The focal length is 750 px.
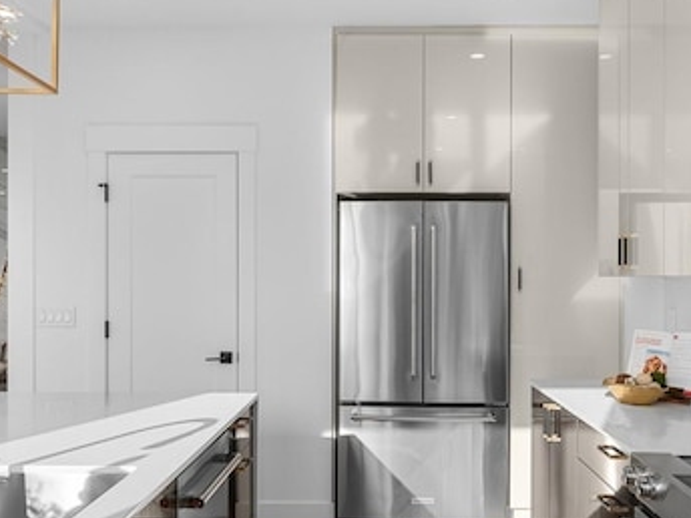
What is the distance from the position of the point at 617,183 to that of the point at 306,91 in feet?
6.10

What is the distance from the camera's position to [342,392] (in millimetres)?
4126

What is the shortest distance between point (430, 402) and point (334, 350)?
0.62 metres

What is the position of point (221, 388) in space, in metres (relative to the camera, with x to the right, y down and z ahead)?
(-0.70, 0.74, 4.29)

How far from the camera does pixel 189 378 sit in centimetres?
432

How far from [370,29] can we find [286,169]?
916 mm

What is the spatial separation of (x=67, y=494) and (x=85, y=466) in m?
0.08

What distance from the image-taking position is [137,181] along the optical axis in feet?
14.3

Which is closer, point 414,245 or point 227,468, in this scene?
point 227,468

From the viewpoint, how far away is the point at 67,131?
439 cm

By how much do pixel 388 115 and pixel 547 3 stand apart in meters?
1.01

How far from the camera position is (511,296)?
163 inches

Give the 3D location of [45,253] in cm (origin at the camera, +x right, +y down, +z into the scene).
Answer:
(-172, -2, 440)

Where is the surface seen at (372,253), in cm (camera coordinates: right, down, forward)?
(15, -2, 411)

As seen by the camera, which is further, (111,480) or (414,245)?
(414,245)

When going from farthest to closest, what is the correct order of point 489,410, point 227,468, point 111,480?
point 489,410 → point 227,468 → point 111,480

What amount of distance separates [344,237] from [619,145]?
1545mm

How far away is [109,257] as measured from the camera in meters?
4.36

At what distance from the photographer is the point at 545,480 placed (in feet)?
10.5

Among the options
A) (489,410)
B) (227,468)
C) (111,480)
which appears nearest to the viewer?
(111,480)

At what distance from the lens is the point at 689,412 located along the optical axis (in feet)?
8.49

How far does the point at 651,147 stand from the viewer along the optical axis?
2808 millimetres
